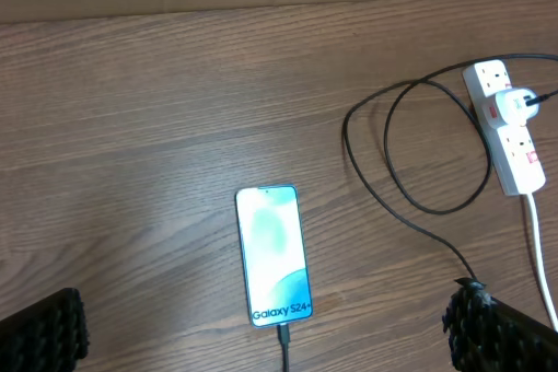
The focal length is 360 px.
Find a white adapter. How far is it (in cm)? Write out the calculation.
Position in the image: (502, 111)
Endpoints: (491, 60), (534, 190)
Span in the image = sqrt((534 - 491)^2 + (190 - 60)^2) = 137 px
Actual span: about 20.2 cm
Depth = focal length * actual span / span in the image = 360 * 20.2 / 137 = 53.1 cm
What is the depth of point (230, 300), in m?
0.405
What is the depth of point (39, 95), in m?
0.389
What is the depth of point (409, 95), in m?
0.516
